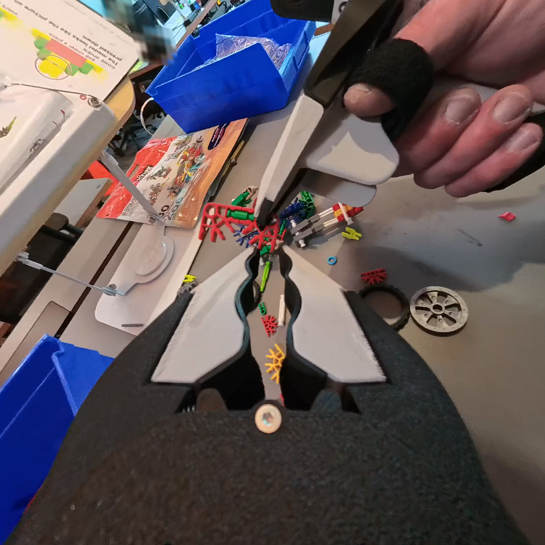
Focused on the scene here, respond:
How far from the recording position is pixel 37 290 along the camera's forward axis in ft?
3.606

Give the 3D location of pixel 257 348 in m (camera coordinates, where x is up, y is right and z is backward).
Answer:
(-0.079, -0.016, -0.236)

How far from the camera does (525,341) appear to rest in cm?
16.0

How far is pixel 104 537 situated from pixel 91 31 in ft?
1.405

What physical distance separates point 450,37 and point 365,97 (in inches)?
1.57

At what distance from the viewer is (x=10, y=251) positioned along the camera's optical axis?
0.205 m

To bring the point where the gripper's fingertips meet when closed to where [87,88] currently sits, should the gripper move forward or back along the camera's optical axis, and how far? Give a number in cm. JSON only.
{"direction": "forward", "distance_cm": 9.9}

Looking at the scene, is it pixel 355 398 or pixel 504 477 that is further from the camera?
pixel 504 477

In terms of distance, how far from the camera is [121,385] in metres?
0.062

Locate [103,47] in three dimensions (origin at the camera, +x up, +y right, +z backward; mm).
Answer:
(259, -194, -263)

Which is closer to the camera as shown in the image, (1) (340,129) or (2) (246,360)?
(2) (246,360)

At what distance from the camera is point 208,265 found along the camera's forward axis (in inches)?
12.57

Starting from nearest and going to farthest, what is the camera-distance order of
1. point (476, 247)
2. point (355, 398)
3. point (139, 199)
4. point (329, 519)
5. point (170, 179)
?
point (329, 519) → point (355, 398) → point (476, 247) → point (139, 199) → point (170, 179)

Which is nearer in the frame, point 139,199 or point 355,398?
point 355,398

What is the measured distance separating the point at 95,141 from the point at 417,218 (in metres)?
0.345

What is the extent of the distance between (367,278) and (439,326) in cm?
6.7

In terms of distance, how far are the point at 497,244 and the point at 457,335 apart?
0.287 ft

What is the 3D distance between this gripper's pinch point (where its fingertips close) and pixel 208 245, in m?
0.210

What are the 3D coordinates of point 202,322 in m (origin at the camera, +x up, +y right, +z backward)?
(-0.018, -0.025, -0.081)

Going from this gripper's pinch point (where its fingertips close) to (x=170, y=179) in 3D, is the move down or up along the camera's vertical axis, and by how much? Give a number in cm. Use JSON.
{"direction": "up", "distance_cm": 17.2}

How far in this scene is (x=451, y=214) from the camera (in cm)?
21.8

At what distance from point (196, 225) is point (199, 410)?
13.53 inches

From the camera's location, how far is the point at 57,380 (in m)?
0.237

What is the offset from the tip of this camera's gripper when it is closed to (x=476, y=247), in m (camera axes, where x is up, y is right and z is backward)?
(0.006, 0.176, -0.046)

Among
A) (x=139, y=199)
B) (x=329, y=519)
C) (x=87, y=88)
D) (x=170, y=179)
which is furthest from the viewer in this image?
(x=170, y=179)

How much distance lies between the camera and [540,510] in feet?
0.418

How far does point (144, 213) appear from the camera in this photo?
0.448 m
